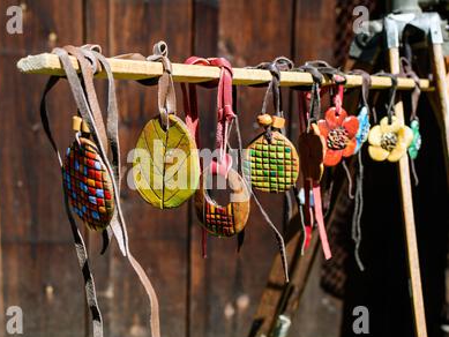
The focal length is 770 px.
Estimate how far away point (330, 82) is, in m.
0.552
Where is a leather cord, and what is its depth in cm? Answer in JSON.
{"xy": [111, 130], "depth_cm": 44.0}
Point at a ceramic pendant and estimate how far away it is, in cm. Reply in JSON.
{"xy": [166, 163], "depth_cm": 46.4}
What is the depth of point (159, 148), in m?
0.464
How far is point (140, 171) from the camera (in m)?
0.477
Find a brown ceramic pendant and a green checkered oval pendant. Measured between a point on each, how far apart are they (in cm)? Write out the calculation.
Brown ceramic pendant: pixel (226, 212), depth ~ 49.0 cm
Green checkered oval pendant: pixel (271, 163), depth ~ 50.5 cm
Gap in the image plane ~ 4.4 cm
Depth gap = 50.5 - 49.0 = 1.5 cm
Total distance = sqrt(gap in the image plane**2 + depth gap**2) = sqrt(4.4**2 + 1.5**2) = 4.6 cm
